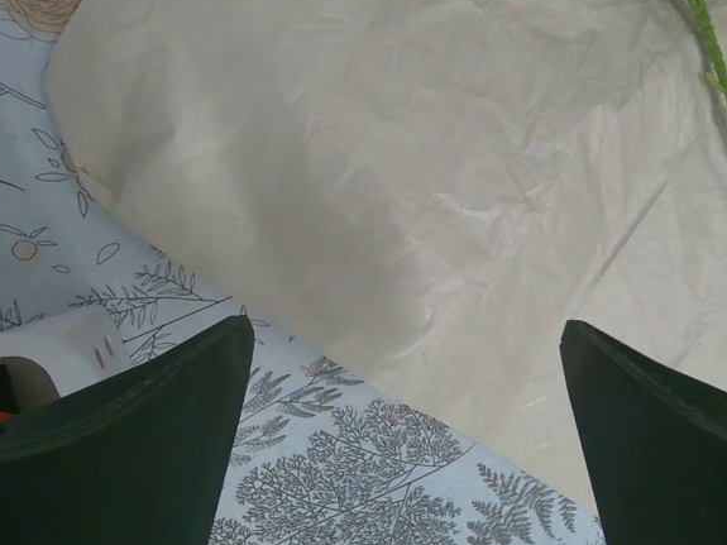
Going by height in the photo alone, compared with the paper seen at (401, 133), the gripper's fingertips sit lower.
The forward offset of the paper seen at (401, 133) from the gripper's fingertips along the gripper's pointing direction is 0.106 meters.
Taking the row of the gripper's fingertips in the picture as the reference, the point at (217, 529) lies below it.
